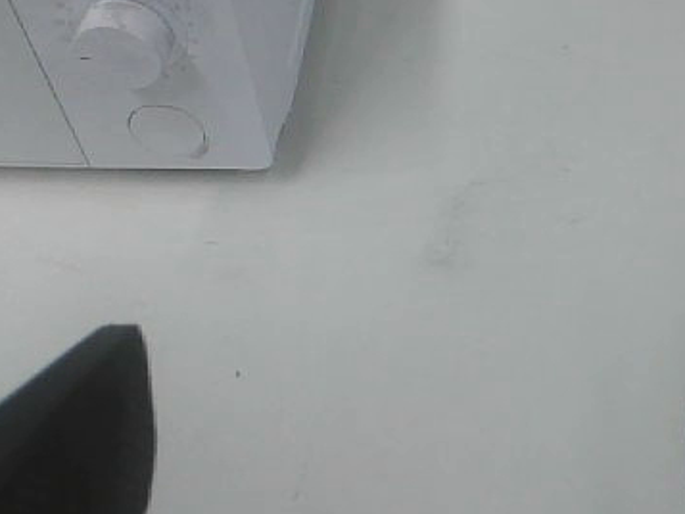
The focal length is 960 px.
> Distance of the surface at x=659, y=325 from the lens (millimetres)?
419 mm or so.
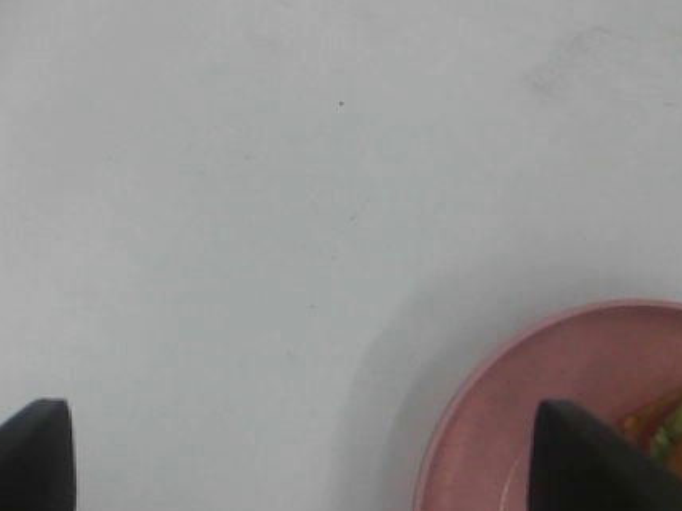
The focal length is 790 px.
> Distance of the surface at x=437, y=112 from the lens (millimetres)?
404 mm or so.
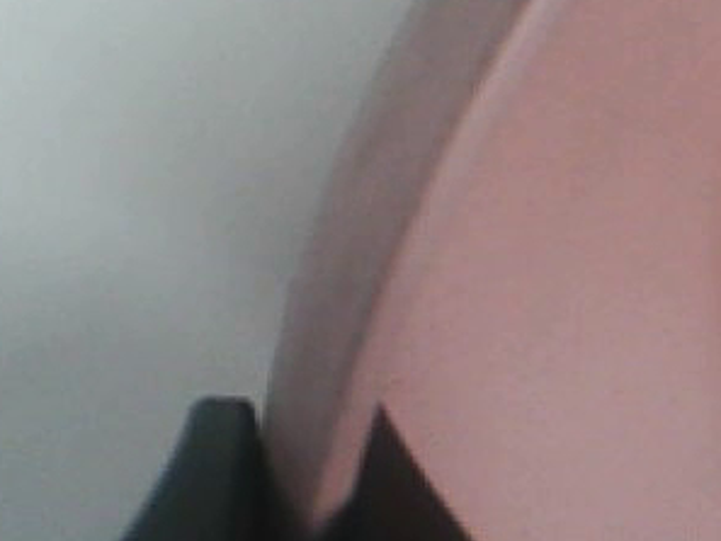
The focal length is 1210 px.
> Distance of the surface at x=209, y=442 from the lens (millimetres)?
105 mm or so.
